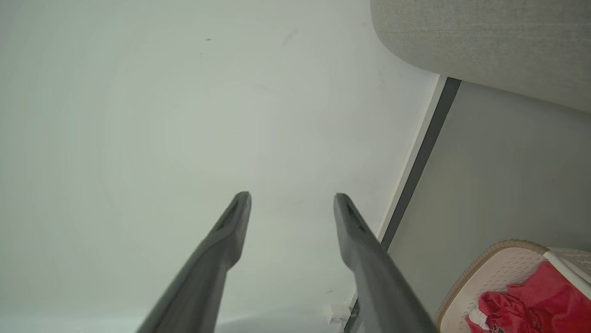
Relative to the camera, point (123, 18) sits at a depth of forty-four centimetres.
Out of point (437, 23) and point (255, 32), closest to the camera is point (437, 23).
The distance between the lens and point (117, 147) is fifty-five centimetres.
The camera is separated from point (347, 159) by sixty-five centimetres.
